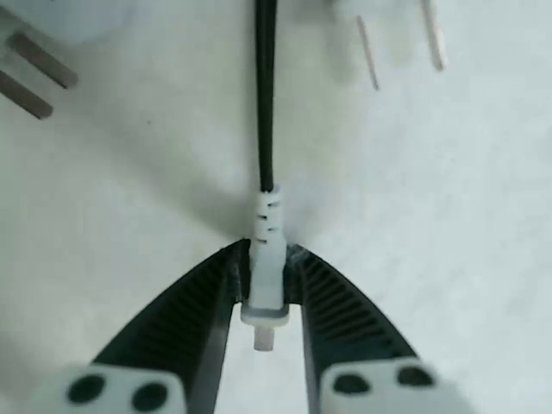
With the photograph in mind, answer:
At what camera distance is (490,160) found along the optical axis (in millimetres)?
104

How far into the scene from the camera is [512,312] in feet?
0.44

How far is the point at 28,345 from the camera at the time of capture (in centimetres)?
17.4

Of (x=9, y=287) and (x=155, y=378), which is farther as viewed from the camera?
(x=9, y=287)

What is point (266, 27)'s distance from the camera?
0.09 metres

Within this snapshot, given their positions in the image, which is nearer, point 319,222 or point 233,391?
point 319,222

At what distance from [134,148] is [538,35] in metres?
0.10

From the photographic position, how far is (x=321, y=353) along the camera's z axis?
0.09 m

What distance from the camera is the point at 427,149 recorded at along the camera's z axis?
4.08 inches

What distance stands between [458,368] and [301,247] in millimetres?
86

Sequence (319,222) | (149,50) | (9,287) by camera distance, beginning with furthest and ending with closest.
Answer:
1. (9,287)
2. (319,222)
3. (149,50)

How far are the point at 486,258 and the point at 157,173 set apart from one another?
0.10 m

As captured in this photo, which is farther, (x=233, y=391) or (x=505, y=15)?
(x=233, y=391)

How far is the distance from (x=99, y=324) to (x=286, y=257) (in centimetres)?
9.1

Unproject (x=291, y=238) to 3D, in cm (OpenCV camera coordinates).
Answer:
(0.2, 1.0, 12.5)

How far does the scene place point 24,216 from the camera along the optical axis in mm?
132

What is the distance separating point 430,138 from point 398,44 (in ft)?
0.09

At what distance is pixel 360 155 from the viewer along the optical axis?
0.11 metres

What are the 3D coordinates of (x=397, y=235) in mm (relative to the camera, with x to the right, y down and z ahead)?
(35, 9, 120)

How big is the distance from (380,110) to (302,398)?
0.452 feet

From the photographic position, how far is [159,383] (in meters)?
0.07

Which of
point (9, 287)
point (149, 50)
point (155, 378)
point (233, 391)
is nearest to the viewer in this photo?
point (155, 378)

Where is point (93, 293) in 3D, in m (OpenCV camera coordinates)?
(-0.074, 0.033, 0.150)
